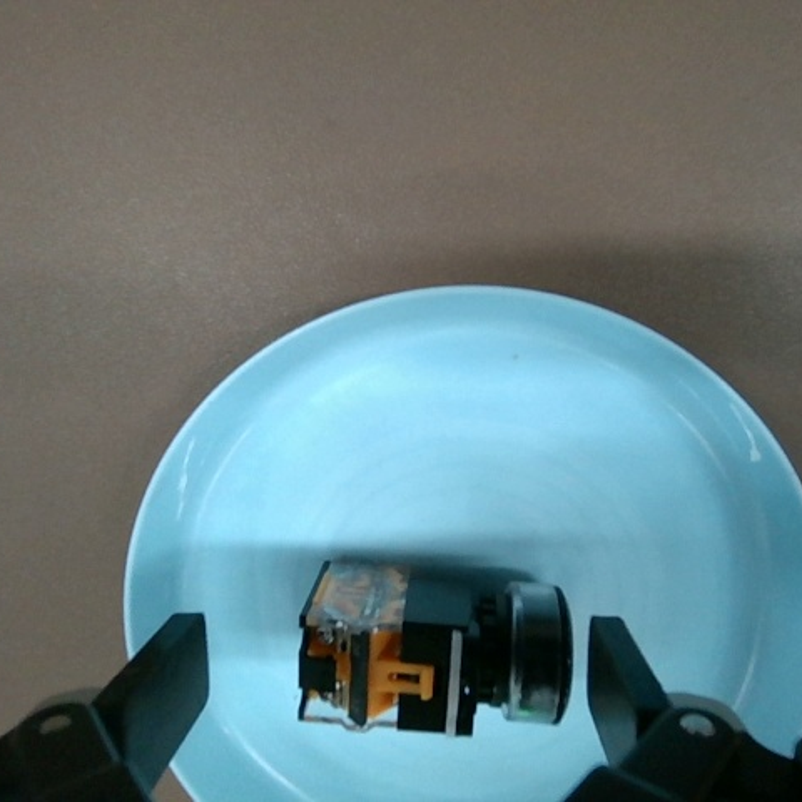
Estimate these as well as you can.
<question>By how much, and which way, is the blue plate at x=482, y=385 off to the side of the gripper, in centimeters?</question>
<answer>2.2 centimeters to the right</answer>
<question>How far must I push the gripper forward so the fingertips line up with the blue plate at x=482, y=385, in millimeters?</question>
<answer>9 millimeters</answer>
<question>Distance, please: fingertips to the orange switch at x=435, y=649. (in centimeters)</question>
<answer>1.4 centimeters</answer>
